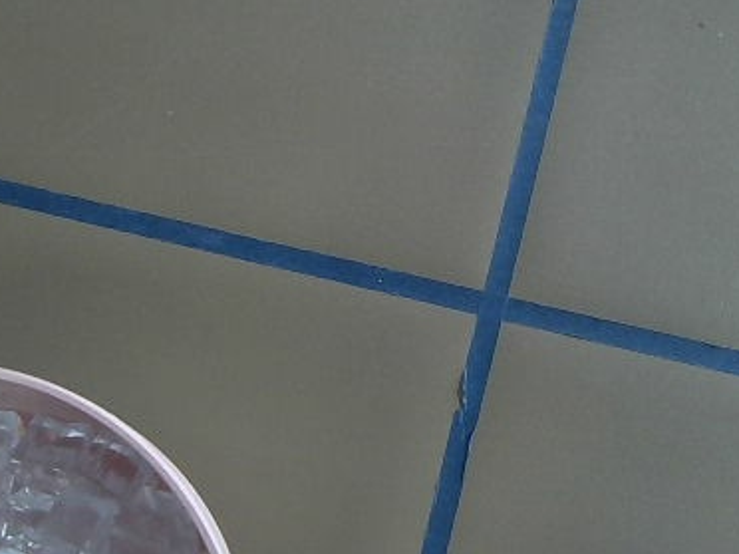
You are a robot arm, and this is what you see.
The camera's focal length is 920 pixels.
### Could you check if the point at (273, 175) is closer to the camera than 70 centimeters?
yes

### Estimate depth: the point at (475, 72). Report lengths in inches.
Looks like 15.3 inches.

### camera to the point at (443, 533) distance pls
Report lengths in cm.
Its depth is about 36.8 centimeters.

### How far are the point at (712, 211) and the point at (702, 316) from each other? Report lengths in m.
Estimated: 0.044 meters.

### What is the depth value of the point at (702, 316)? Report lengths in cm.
Depth: 37.1 centimeters.

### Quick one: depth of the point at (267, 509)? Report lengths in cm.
37.4 centimeters or so.

